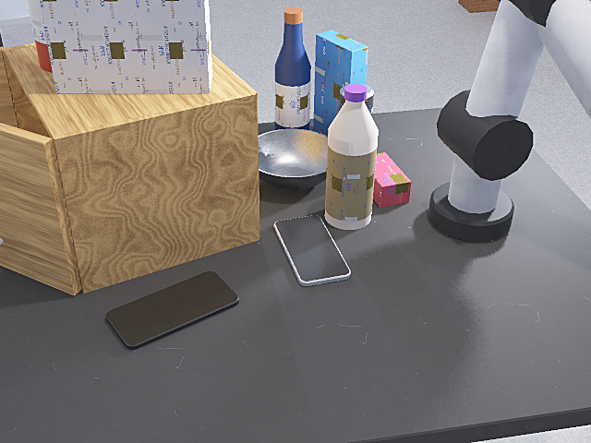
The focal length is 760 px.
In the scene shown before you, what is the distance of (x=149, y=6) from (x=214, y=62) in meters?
0.164

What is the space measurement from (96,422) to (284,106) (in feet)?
2.099

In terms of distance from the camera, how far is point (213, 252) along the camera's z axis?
1061 millimetres

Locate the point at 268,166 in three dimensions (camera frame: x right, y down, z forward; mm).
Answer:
(-44, -89, 1241)

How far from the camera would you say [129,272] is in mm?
1007

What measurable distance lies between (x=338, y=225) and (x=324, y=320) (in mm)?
202

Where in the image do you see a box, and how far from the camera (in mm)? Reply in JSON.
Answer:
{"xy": [334, 74], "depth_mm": 1252}

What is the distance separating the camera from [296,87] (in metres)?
1.246

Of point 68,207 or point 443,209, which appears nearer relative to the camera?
point 68,207

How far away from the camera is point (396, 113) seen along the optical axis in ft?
4.671

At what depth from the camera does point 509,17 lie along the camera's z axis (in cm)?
95.1

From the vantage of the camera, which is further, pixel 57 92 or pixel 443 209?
pixel 443 209

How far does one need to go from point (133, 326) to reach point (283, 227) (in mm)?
279

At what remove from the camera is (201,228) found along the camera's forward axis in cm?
102.8

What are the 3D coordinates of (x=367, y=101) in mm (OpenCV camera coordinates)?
(112, -186, 1182)

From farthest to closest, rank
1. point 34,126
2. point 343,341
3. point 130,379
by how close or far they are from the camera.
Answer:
point 34,126 > point 343,341 > point 130,379

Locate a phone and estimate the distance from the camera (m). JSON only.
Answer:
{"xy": [171, 309], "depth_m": 0.953}

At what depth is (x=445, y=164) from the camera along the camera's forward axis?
4.166 feet

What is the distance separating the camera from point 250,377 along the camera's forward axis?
2.857 feet
